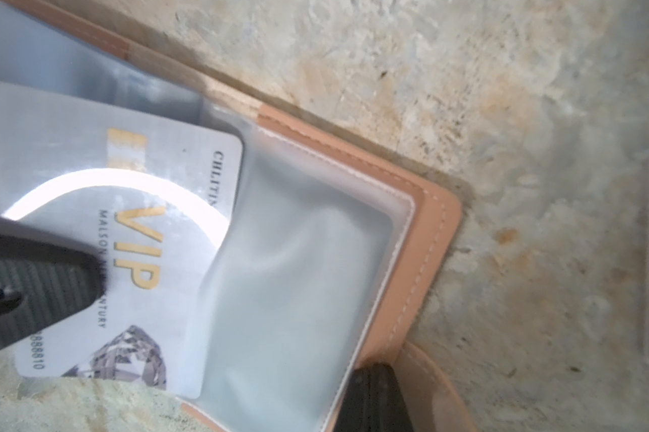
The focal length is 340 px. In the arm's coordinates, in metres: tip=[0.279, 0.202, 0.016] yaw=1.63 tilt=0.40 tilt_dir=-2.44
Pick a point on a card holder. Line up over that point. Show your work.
Card holder: pixel (342, 231)
Going straight down, the gripper lands at: (380, 365)
Offset right in the picture ≈ -0.009 m
Offset up in the picture ≈ 0.040 m
Picture right, in the arm's axes = (cos(yaw), sin(yaw)) = (cos(1.63), sin(1.63)) = (-0.059, 0.998)
Picture up, in the arm's axes = (-sin(yaw), cos(yaw)) = (-0.998, -0.059)
Move = offset right * picture right + offset up * picture up = -0.009 * (-0.059, 0.998) + 0.040 * (-0.998, -0.059) = (-0.039, -0.011) m
Target = tip + move = (0.279, 0.202) + (-0.039, -0.011) = (0.240, 0.191) m
Length of the move = sqrt((-0.039)^2 + (-0.011)^2) = 0.041 m
Lined up already (within 0.02 m)? 0.041 >= 0.02, so no
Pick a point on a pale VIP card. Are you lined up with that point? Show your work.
Pale VIP card: pixel (113, 181)
Going straight down, the gripper lands at: (380, 365)
Offset right in the picture ≈ -0.072 m
Offset up in the picture ≈ 0.051 m
Picture right, in the arm's axes = (cos(yaw), sin(yaw)) = (cos(1.63), sin(1.63)) = (-0.059, 0.998)
Picture up, in the arm's axes = (-sin(yaw), cos(yaw)) = (-0.998, -0.059)
Move = offset right * picture right + offset up * picture up = -0.072 * (-0.059, 0.998) + 0.051 * (-0.998, -0.059) = (-0.047, -0.075) m
Target = tip + move = (0.279, 0.202) + (-0.047, -0.075) = (0.232, 0.127) m
Length of the move = sqrt((-0.047)^2 + (-0.075)^2) = 0.089 m
Lined up (within 0.02 m)? 0.089 >= 0.02, so no
